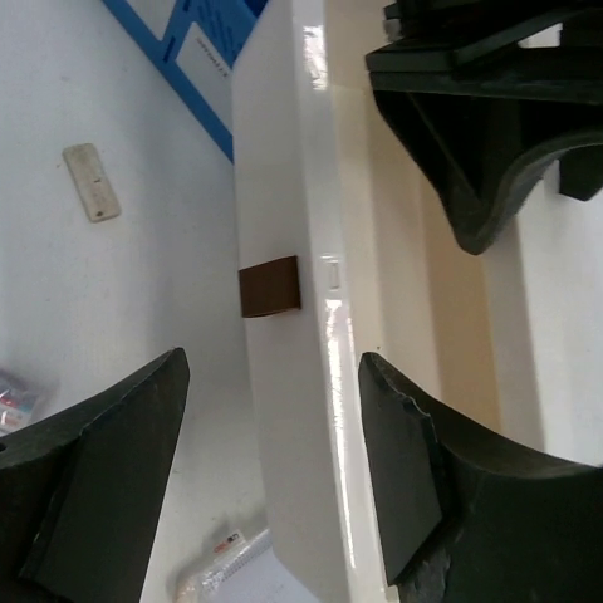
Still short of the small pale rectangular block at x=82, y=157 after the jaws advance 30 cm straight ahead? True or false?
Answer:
False
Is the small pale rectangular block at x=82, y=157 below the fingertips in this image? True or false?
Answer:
False.
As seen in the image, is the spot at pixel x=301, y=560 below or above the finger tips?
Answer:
In the image, the spot at pixel x=301, y=560 is below the finger tips.
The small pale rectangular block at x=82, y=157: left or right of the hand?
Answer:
Left, no doubt.
